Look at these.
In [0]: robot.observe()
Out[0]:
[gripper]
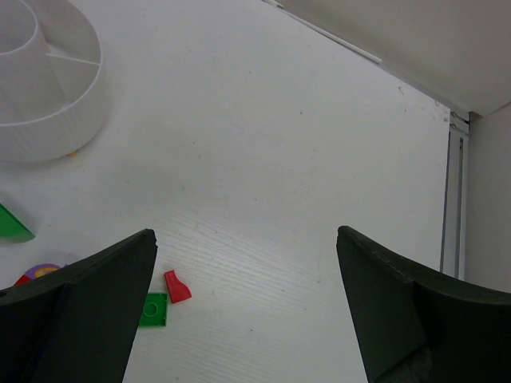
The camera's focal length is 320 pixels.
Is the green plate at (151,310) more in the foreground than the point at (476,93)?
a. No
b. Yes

b. Yes

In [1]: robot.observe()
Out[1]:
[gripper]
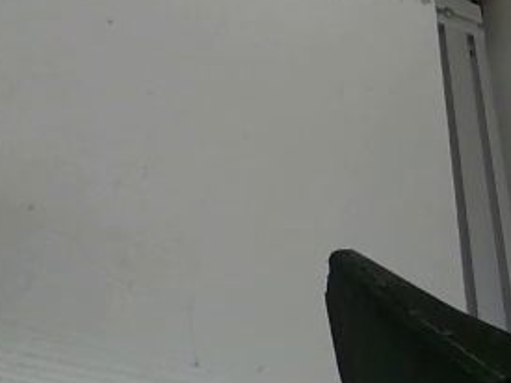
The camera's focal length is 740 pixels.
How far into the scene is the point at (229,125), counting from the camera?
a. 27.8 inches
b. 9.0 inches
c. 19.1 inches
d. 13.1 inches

c. 19.1 inches

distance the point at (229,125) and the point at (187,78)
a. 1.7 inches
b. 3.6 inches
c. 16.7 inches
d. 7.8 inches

a. 1.7 inches

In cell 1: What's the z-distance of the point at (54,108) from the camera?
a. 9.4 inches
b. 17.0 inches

b. 17.0 inches

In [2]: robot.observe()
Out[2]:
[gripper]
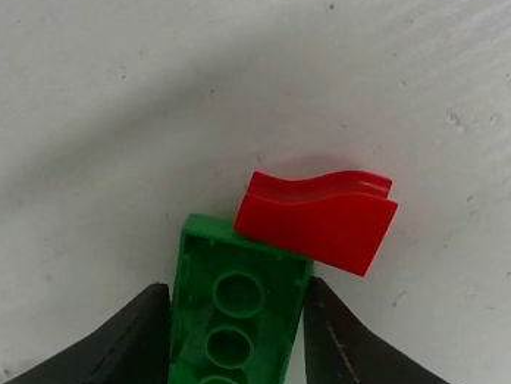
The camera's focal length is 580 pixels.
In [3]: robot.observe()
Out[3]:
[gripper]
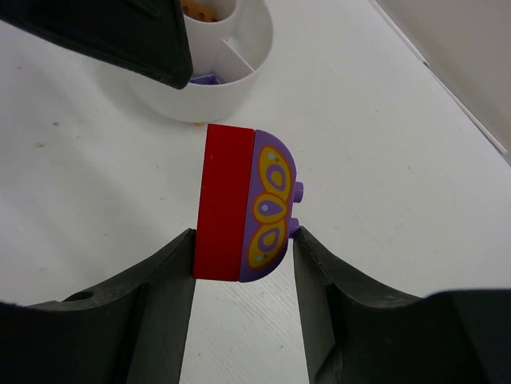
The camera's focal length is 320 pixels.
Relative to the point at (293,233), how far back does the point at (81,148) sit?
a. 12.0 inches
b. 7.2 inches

b. 7.2 inches

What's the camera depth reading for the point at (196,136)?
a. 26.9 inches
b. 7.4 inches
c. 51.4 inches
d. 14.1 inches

d. 14.1 inches

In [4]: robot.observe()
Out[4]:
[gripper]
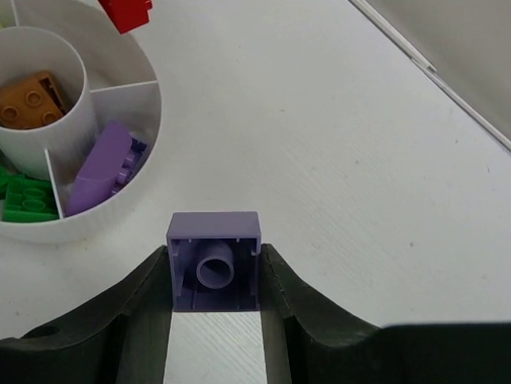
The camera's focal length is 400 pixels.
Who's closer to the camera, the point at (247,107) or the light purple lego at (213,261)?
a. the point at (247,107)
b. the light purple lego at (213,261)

b. the light purple lego at (213,261)

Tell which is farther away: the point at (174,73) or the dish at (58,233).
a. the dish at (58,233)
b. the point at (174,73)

b. the point at (174,73)

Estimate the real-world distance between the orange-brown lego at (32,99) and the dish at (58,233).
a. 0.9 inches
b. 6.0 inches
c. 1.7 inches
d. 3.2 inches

d. 3.2 inches

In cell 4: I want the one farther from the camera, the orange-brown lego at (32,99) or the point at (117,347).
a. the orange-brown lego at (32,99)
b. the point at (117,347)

a. the orange-brown lego at (32,99)

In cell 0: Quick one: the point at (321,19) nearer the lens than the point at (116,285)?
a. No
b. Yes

a. No

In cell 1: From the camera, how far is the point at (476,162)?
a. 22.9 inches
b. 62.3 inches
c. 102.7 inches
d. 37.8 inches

a. 22.9 inches

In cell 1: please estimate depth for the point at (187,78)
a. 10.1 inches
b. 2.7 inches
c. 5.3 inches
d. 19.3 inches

d. 19.3 inches

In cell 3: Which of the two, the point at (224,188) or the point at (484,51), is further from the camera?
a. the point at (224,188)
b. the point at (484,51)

b. the point at (484,51)

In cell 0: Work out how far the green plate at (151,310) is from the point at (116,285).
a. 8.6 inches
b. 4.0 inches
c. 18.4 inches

a. 8.6 inches

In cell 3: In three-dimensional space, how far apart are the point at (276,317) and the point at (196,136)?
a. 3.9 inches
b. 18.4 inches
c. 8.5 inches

c. 8.5 inches

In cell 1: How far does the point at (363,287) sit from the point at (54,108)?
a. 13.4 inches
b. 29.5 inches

a. 13.4 inches

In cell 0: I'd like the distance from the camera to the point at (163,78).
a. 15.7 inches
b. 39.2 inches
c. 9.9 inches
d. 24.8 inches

a. 15.7 inches

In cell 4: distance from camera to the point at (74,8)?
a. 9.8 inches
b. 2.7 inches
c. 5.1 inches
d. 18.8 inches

a. 9.8 inches

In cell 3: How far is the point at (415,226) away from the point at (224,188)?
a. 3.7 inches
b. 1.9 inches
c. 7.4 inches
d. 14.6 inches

d. 14.6 inches

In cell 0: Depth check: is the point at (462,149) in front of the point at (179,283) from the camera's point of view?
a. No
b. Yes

a. No

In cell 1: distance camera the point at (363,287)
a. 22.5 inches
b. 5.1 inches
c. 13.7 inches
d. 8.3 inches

b. 5.1 inches

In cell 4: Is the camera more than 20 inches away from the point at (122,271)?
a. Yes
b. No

b. No

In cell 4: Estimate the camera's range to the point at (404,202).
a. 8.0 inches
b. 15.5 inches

b. 15.5 inches

